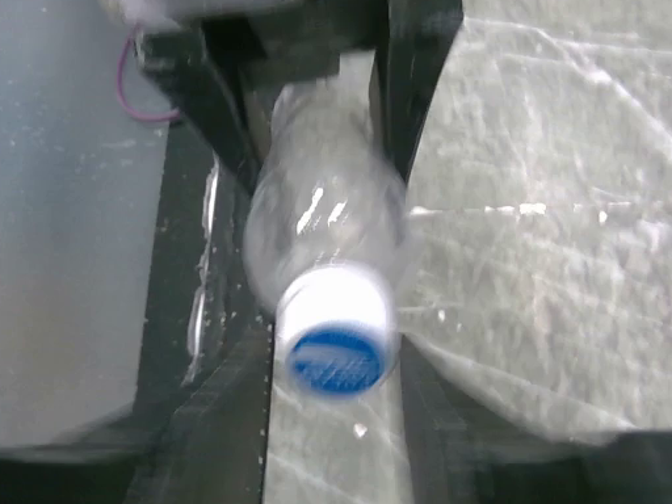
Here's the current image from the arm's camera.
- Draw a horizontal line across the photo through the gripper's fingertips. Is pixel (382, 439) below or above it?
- Below.
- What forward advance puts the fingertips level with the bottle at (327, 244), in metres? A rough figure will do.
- 0.02 m.
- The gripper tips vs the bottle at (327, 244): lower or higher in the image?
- Lower.
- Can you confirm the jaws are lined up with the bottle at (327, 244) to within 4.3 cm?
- Yes.
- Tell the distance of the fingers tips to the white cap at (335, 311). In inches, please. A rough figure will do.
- 1 in.
